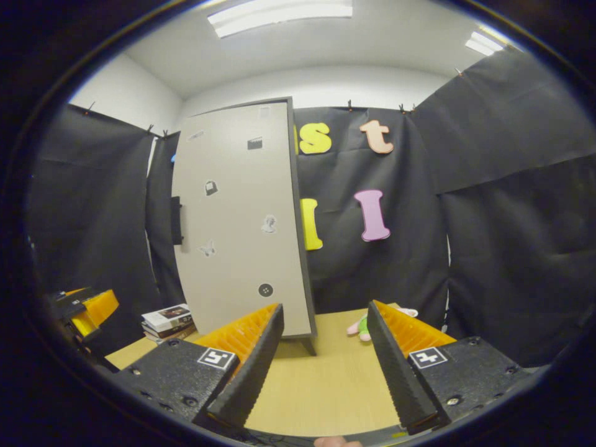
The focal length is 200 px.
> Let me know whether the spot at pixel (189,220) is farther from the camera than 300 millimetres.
Yes
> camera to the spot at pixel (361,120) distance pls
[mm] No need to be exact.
I'd estimate 1113 millimetres.
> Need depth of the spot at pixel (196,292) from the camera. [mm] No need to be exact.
The camera is 528 millimetres from the spot at pixel (196,292).
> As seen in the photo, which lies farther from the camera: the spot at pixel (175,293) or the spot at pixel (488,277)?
The spot at pixel (175,293) is farther.
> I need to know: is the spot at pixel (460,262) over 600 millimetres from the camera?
Yes
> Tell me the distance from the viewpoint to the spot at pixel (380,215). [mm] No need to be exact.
It's roughly 1006 millimetres from the lens.
